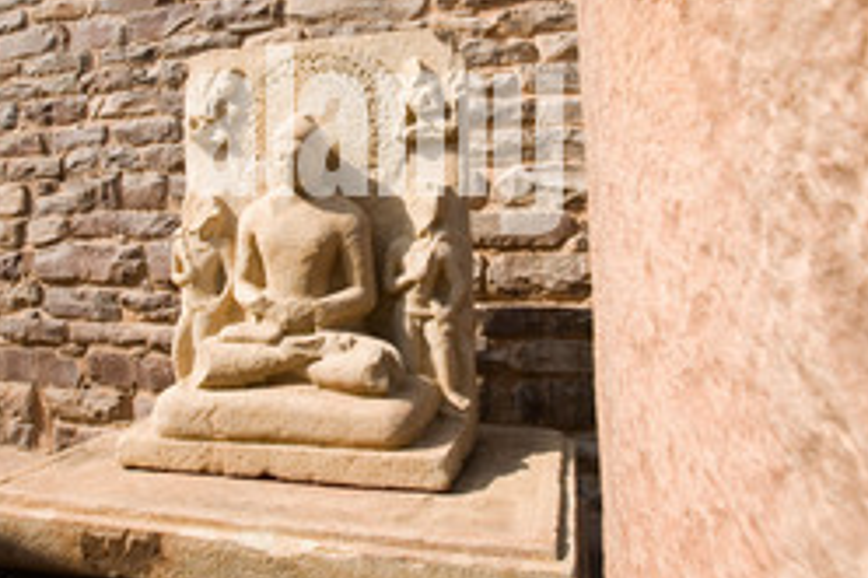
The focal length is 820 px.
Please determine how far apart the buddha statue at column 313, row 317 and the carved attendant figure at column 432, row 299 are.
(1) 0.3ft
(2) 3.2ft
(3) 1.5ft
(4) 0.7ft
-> 3
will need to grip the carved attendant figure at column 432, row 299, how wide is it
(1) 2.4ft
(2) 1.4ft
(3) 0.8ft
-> 3
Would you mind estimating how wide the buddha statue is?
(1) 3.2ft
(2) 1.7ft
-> 1
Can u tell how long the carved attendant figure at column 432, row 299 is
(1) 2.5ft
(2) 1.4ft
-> 1
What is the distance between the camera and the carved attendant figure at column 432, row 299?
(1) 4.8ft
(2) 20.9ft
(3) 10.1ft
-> 3
